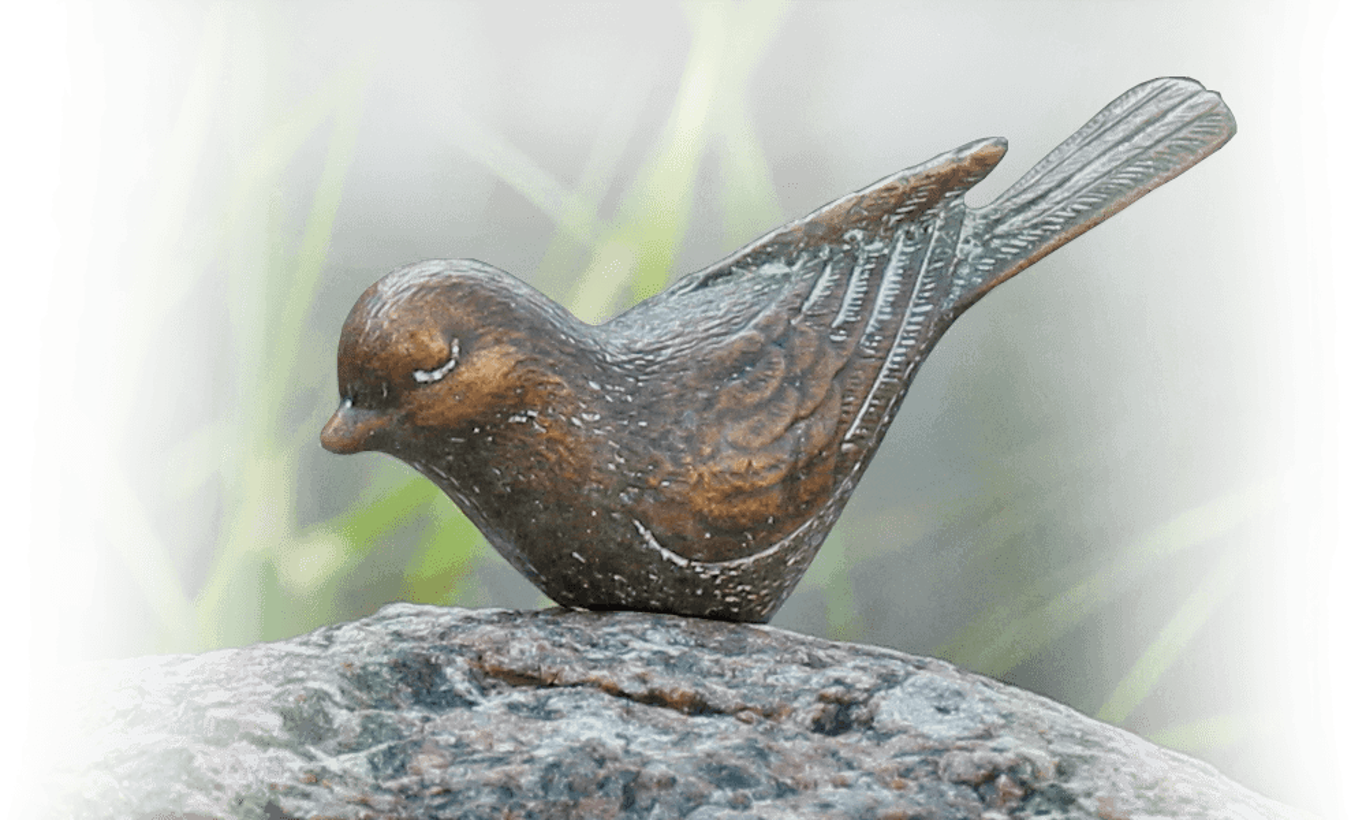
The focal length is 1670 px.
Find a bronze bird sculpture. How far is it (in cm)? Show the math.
Location: (719, 373)
Opposite edges: (329, 448), (1231, 127)
Size in pixels = √((1231 − 329)² + (448 − 127)²) = 957 px
True size ≈ 13.2 cm
Distance = focal length × true size / size in pixels = 1670 × 13.2 / 957 = 23.0 cm
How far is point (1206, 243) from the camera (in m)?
0.282
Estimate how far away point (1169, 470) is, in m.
0.286
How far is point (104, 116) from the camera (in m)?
0.262
